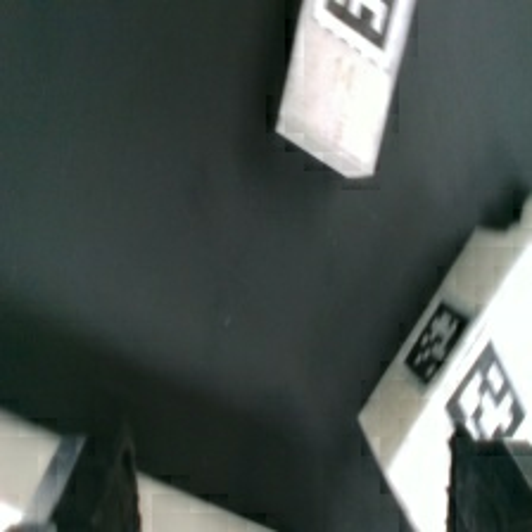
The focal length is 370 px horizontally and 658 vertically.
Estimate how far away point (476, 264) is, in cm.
13.7
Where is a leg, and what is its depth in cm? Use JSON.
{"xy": [333, 91], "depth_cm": 11.3}
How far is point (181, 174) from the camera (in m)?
0.14
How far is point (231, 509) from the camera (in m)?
0.15
